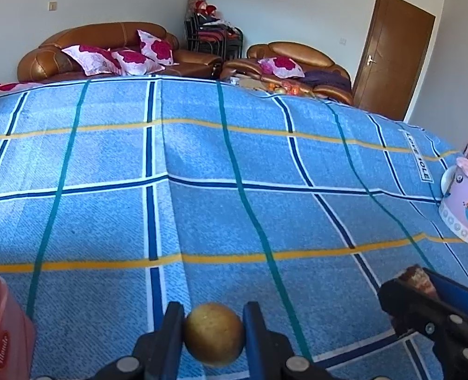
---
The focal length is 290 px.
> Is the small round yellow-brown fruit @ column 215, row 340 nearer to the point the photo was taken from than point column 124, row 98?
yes
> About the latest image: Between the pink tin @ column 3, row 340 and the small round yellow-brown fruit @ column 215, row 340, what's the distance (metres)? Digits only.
0.092
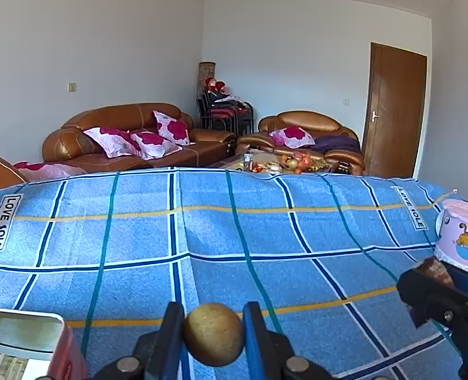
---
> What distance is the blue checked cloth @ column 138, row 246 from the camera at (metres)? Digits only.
0.289
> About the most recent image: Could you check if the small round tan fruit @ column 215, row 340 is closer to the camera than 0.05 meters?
no
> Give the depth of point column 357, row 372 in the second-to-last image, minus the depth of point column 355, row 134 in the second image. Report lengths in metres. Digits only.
-3.490
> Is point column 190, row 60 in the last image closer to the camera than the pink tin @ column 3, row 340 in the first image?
no
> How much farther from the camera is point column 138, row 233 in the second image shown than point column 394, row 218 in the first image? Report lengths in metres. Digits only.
0.045
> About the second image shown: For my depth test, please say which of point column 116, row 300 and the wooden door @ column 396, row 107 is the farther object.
wooden door @ column 396, row 107
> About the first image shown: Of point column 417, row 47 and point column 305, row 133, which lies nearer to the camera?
point column 305, row 133
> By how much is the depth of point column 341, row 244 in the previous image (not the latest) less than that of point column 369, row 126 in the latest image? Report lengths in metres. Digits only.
3.581
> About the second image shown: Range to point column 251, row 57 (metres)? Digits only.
4.082
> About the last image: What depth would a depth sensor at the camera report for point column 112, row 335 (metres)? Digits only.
0.181
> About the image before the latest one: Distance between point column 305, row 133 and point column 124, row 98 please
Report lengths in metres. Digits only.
0.208
